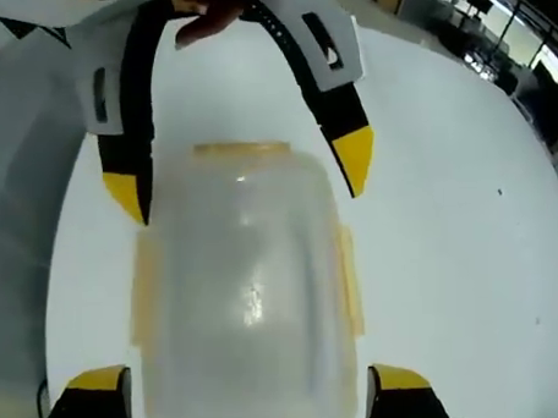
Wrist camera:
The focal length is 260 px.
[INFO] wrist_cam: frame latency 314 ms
Work out how far the container seen at column 245, row 301 is from the point seen at column 145, row 295. Round it. Reply in plain English.
The distance separating the container seen at column 245, row 301 and the point seen at column 145, row 295 is roughly 8 cm.
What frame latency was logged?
The logged frame latency was 314 ms.
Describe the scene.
A gripper with black and yellow fingers is held over a translucent, pale container on a white surface. Strips of yellowish material show along the container's edges. Part of a hand is visible at the top, and a cluttered room is in the background at the upper right.
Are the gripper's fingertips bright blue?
No, the fingertips are yellow.
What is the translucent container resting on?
The translucent container is on a white table.
Estimate how far from the lens the point seen at column 145, row 295 is. Round it. Reply in plain English.
The range from the camera to the point seen at column 145, row 295 is 17 cm.
How far is the container seen at column 245, row 301 from me, looking through this camera? Round it. Reply in plain English.
Measured from the camera, the container seen at column 245, row 301 is 19 cm away.
